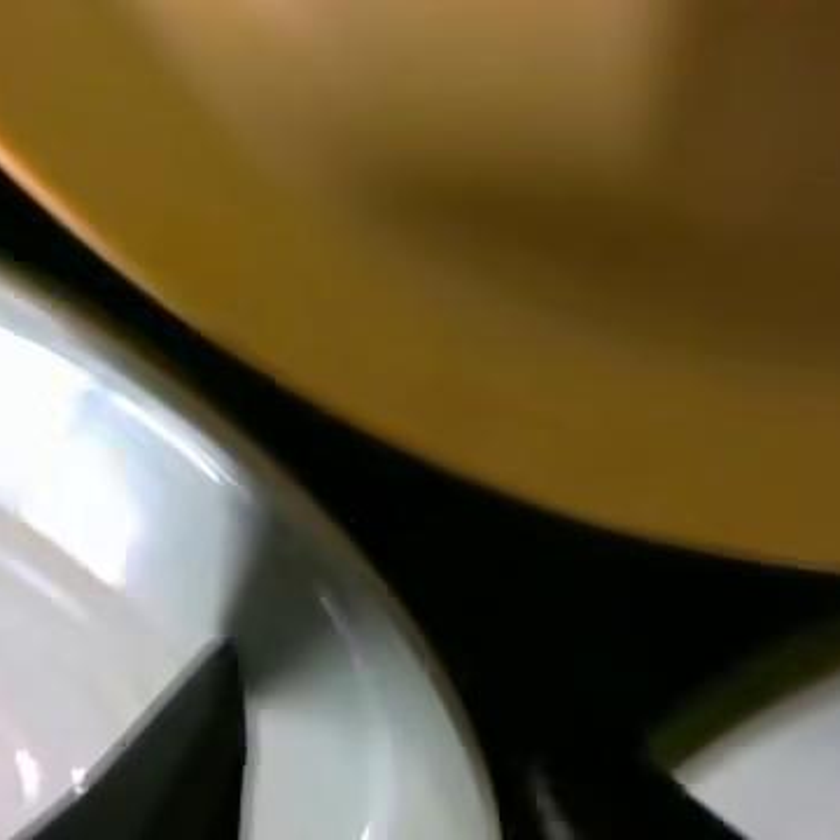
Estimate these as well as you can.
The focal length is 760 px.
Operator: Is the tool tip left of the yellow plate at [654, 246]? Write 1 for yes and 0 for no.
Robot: 1
